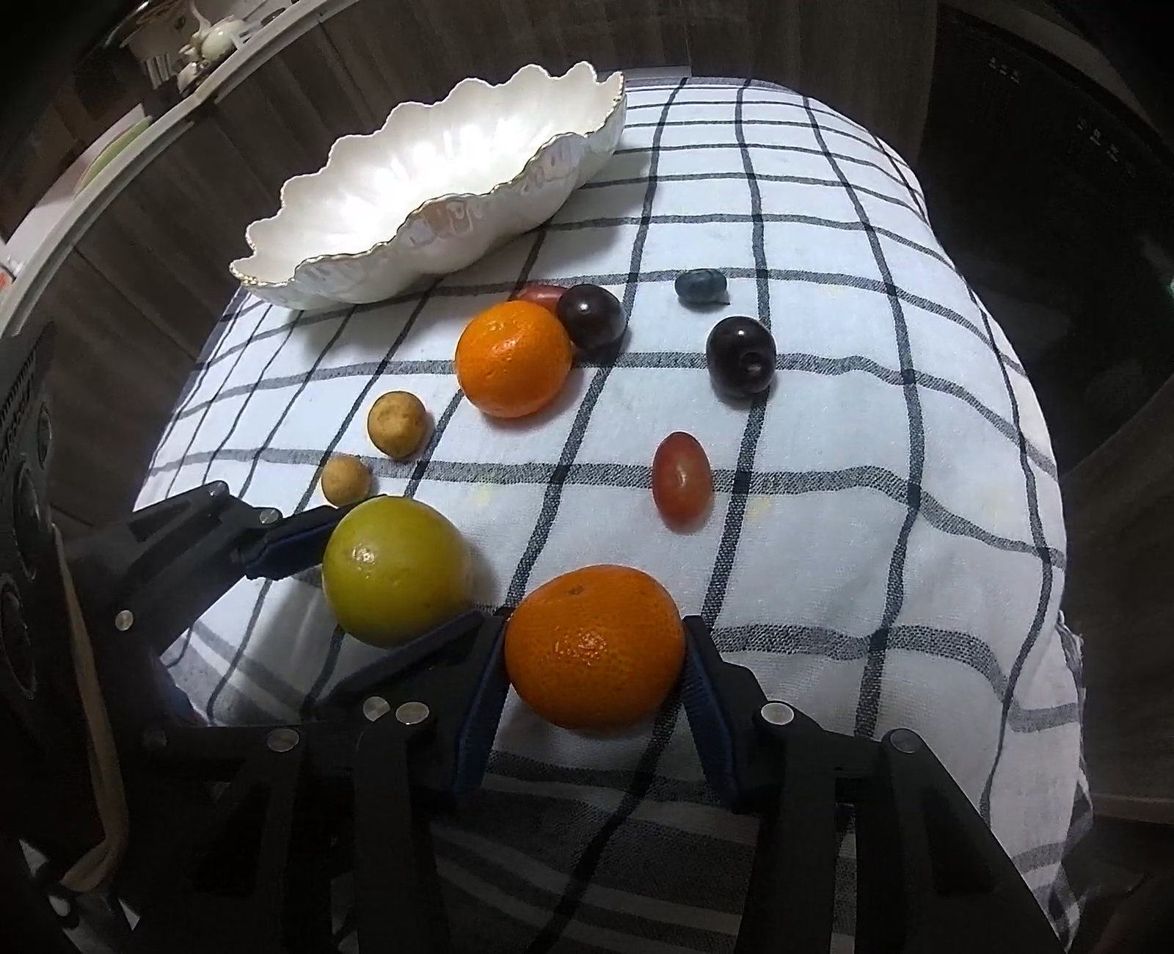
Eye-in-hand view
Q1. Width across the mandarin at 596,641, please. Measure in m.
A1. 0.043

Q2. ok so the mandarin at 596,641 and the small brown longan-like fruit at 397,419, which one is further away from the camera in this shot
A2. small brown longan-like fruit

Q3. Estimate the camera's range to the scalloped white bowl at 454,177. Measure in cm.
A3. 27.5

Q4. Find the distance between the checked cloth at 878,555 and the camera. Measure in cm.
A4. 11.5

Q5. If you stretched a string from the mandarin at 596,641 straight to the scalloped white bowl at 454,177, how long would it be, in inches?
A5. 14.1

